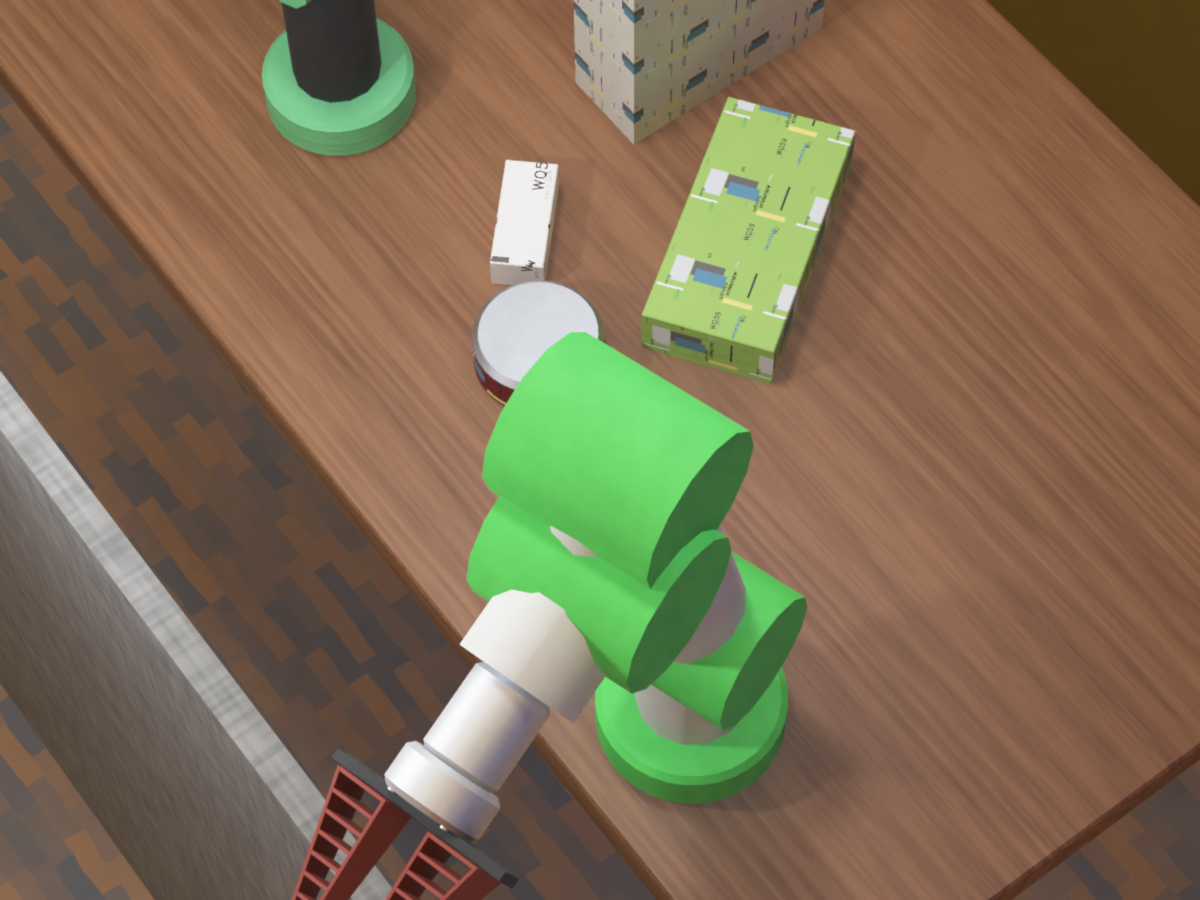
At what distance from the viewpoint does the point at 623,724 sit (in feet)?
5.694

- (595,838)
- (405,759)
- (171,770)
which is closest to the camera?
(405,759)

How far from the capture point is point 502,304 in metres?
1.884

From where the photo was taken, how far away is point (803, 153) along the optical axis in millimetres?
1935

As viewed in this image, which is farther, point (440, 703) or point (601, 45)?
point (440, 703)

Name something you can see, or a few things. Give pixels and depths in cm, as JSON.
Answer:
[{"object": "box", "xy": [524, 222], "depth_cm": 192.8}]

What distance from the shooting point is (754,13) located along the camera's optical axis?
1963 millimetres

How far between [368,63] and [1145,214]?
1.730ft

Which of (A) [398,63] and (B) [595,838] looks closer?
(A) [398,63]

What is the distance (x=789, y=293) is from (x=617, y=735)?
326 mm

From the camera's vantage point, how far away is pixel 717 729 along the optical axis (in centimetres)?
171.8

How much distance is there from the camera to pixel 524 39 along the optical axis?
2.035 metres

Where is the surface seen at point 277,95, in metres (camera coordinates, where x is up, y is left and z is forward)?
(0.238, 0.216, 1.970)

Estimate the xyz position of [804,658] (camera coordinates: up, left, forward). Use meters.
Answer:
(-0.128, -0.125, 1.795)

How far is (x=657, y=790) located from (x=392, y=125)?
51.6 cm

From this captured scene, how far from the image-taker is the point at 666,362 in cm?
190.2

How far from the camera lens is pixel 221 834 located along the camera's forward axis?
182.5 cm

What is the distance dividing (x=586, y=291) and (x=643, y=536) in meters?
0.609
